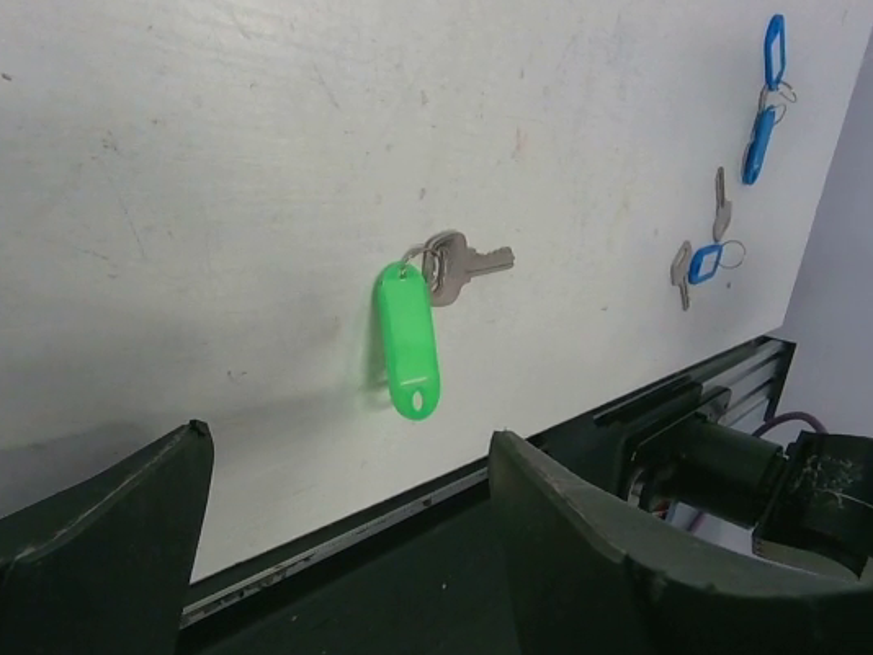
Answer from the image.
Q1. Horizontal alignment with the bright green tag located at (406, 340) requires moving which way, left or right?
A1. right

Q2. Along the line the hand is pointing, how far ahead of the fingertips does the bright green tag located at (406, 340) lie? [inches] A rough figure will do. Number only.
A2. 2

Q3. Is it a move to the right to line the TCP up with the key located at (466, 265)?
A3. Yes

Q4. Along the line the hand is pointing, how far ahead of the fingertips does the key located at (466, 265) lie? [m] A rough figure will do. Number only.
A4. 0.09

